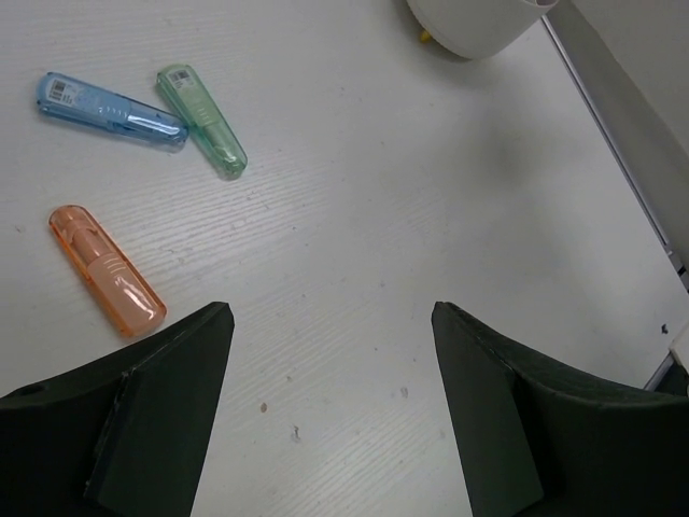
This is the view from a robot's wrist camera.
[INFO] pixel (169, 247) depth from viewpoint: 26.5 centimetres
[INFO] distance from camera to pixel (327, 124): 35.1 centimetres
[INFO] depth to pixel (497, 301): 38.8 centimetres
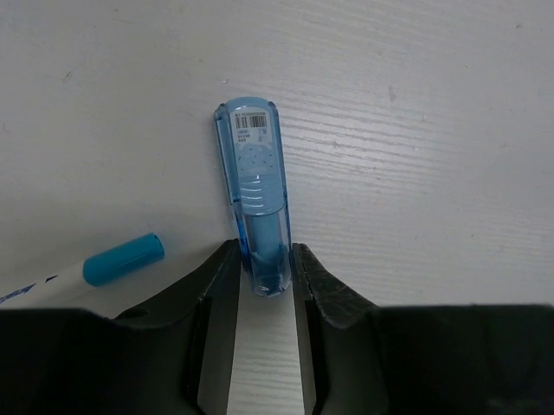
[INFO] pixel (220, 131) depth from viewpoint: 13.9 centimetres
[INFO] distance from camera to pixel (276, 198): 14.2 centimetres
[INFO] depth to pixel (89, 39): 13.8 centimetres
